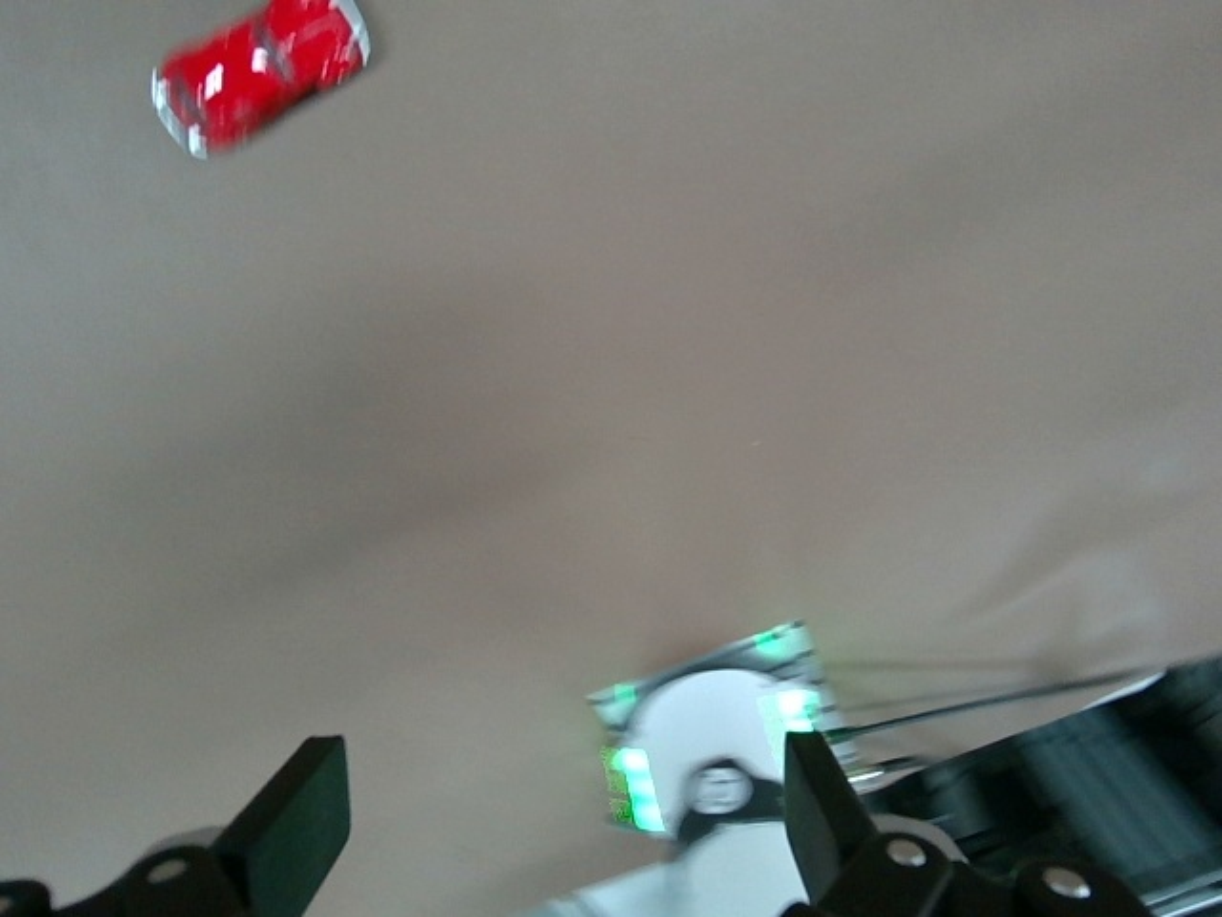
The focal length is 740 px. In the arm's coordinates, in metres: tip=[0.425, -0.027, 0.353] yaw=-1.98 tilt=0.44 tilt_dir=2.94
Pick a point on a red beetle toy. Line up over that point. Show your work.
Red beetle toy: at (231, 85)
Where the gripper would land: (544, 288)
Error right in the image ~ -0.162 m
Error up in the image ~ 0.122 m
Image right, in the arm's axes = (cos(yaw), sin(yaw)) = (cos(-1.98), sin(-1.98)) = (-0.398, -0.917)
Image up, in the arm's axes = (-sin(yaw), cos(yaw)) = (0.917, -0.398)
Move = error right * image right + error up * image up = -0.162 * (-0.398, -0.917) + 0.122 * (0.917, -0.398) = (0.176, 0.100) m
Target = tip + move = (0.425, -0.027) + (0.176, 0.100) = (0.601, 0.073) m
Distance to move = sqrt(0.176**2 + 0.100**2) = 0.202 m
Lined up before moving (within 0.02 m)? 0.202 >= 0.02, so no
